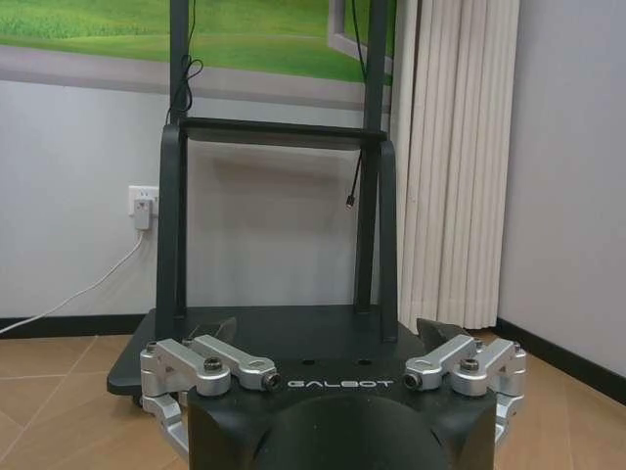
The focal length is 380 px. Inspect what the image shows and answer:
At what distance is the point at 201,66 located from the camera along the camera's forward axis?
105.0 centimetres

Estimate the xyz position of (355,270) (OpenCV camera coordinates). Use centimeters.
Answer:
(14.1, 9.9, 114.6)

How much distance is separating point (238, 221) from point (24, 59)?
67.6 centimetres

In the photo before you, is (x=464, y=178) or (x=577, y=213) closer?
(x=577, y=213)

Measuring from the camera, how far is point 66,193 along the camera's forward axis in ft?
3.370

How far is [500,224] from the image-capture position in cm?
117.6

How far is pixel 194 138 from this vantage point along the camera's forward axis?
98.0 cm

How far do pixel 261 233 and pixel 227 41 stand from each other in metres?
0.553

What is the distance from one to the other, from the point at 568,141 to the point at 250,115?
863 millimetres

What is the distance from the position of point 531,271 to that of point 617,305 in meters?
0.247

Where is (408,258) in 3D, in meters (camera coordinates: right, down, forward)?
(0.291, 0.059, 1.115)

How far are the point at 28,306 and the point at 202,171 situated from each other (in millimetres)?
605

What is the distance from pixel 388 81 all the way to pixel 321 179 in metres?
0.366

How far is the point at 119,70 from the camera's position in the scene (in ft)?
3.330

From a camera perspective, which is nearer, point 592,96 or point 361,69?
point 592,96

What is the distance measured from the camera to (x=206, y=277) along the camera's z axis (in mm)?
1144

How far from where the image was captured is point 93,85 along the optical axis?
1.006 metres

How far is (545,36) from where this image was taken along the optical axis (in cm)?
105.2

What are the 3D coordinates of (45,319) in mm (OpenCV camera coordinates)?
(-730, 228, 1052)

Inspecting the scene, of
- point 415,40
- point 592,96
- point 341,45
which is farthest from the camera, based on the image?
point 341,45

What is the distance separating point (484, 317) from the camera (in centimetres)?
120.6

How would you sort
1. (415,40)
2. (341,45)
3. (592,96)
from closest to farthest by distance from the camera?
(592,96)
(415,40)
(341,45)

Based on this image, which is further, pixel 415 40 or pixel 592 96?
pixel 415 40
